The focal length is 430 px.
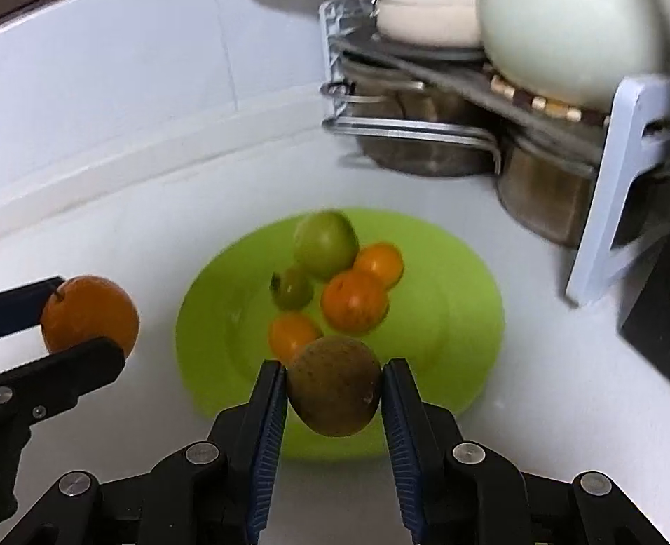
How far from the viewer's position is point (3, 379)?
0.10 metres

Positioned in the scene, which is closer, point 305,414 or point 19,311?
point 305,414

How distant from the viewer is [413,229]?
0.34 m

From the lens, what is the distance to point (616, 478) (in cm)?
18.9

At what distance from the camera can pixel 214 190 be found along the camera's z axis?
46.3 centimetres

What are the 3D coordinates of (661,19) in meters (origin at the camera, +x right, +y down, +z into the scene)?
(0.197, -0.149, 0.169)

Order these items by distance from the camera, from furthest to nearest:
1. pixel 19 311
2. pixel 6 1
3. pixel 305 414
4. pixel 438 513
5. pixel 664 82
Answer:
pixel 6 1 > pixel 664 82 > pixel 19 311 > pixel 305 414 > pixel 438 513

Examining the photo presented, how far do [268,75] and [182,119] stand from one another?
123 mm

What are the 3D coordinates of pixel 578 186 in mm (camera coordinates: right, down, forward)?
(191, -65, 296)

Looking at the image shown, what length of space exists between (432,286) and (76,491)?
0.27m

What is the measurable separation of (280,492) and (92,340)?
0.14 meters

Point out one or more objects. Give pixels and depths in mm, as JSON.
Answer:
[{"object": "small green fruit", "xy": [294, 287], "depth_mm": 297}, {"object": "plate", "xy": [433, 326], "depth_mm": 283}, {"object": "brown kiwi", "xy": [335, 387], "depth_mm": 111}, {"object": "green apple", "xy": [326, 244], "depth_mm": 304}]

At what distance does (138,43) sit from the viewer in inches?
16.20

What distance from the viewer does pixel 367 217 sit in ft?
1.19

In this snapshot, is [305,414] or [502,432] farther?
[502,432]

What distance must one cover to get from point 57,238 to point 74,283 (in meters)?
0.36

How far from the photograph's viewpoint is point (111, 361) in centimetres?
13.3

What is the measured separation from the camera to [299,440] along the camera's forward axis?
0.722 feet
